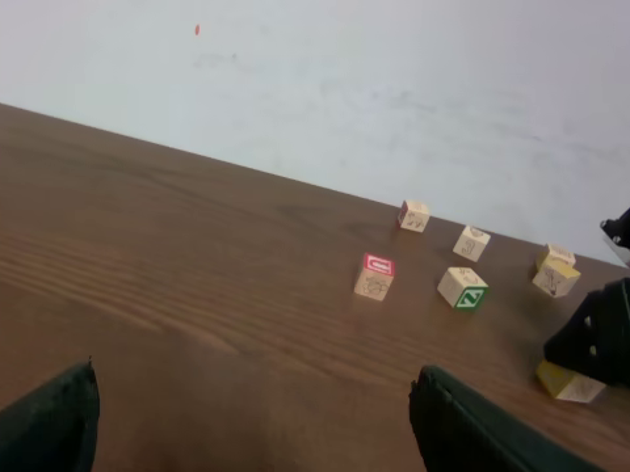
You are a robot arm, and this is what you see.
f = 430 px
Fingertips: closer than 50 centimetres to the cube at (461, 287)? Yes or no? yes
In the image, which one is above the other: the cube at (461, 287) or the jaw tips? the cube at (461, 287)
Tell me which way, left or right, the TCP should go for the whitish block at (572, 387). right
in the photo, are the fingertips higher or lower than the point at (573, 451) higher
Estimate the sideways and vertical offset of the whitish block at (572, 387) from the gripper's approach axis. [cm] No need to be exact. 26 centimetres right and 19 centimetres down
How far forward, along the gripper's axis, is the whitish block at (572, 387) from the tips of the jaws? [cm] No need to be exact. 18 centimetres
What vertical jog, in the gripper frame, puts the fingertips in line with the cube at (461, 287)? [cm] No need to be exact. 16 centimetres down
